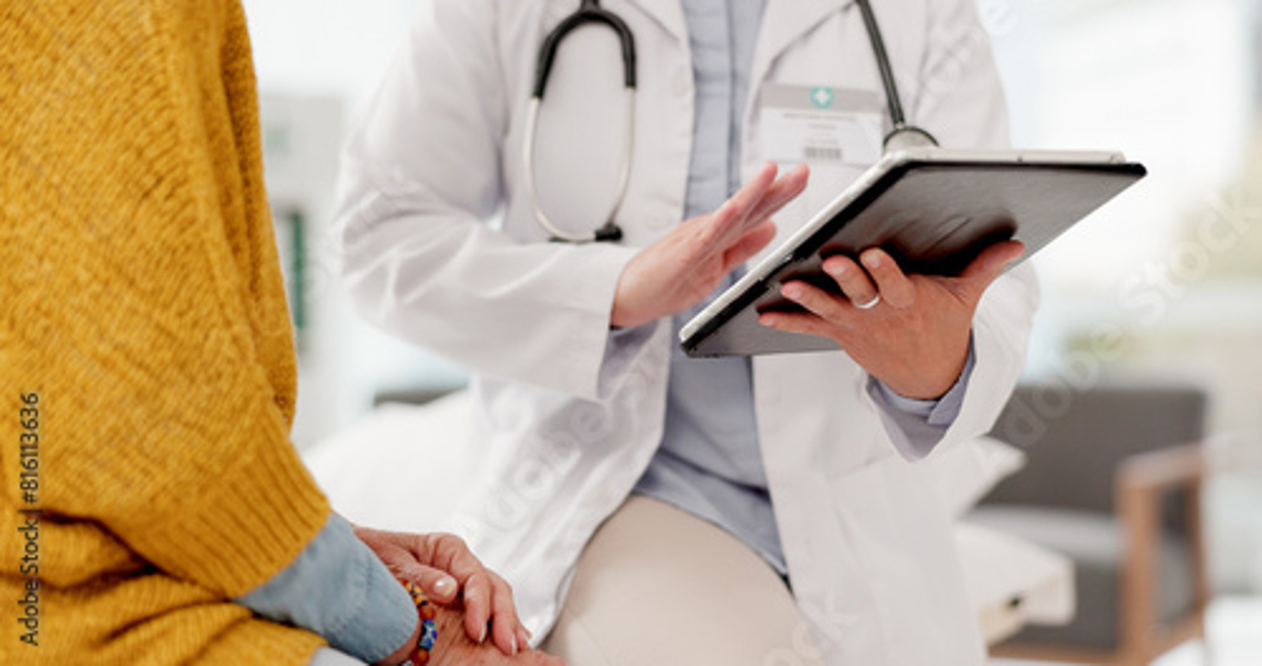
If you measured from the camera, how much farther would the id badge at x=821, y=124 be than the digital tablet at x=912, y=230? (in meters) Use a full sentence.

The extra depth of the id badge at x=821, y=124 over the digital tablet at x=912, y=230 is 0.27 m.

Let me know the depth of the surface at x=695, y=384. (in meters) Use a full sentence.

In this image, the depth of the surface at x=695, y=384 is roughly 1.26 m.

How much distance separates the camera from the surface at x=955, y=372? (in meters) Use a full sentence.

The surface at x=955, y=372 sits 1.15 m from the camera.

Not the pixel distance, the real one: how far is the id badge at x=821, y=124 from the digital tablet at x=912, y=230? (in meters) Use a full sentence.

The actual distance between the id badge at x=821, y=124 and the digital tablet at x=912, y=230 is close to 0.28 m.

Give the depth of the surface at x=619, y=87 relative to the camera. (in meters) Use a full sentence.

The surface at x=619, y=87 sits 1.28 m from the camera.

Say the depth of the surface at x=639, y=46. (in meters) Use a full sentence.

The surface at x=639, y=46 has a depth from the camera of 1.28 m.

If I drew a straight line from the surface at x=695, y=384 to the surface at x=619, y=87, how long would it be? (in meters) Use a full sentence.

A string stretched from the surface at x=695, y=384 to the surface at x=619, y=87 would measure 0.21 m.

